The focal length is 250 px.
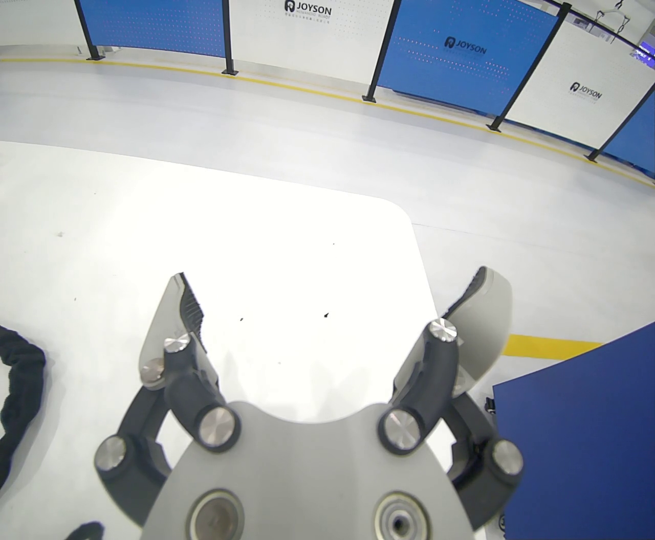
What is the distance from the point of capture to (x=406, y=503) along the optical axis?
0.047 meters

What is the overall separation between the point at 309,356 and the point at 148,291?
18.7 centimetres

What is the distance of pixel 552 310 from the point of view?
1144mm

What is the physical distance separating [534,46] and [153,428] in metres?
3.408

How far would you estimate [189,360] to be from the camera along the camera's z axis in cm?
7.8

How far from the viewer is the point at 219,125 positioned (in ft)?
5.495

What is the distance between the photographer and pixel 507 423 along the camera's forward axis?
0.704m

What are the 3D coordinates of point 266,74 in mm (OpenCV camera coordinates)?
(-485, -1797, 2281)

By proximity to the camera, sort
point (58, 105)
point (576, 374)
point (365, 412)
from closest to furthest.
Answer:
point (365, 412) < point (576, 374) < point (58, 105)

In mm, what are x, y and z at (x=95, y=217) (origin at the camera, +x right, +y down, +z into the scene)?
(-291, -58, 312)

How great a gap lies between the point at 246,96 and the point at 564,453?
267.1 cm

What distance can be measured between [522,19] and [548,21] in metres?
0.249

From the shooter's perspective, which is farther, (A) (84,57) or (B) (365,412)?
(A) (84,57)

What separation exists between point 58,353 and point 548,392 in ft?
3.268

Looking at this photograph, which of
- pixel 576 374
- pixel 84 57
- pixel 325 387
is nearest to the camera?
pixel 325 387

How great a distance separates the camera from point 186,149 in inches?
57.42

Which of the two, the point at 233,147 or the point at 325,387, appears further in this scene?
the point at 233,147

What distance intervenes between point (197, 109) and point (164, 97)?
331 millimetres

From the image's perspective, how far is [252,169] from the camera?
1.447m

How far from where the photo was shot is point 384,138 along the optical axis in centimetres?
194.0

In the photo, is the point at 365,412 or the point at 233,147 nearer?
the point at 365,412

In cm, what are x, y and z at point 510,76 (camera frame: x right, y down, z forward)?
(187.3, -178.3, 215.3)

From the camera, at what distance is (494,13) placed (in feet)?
5.938
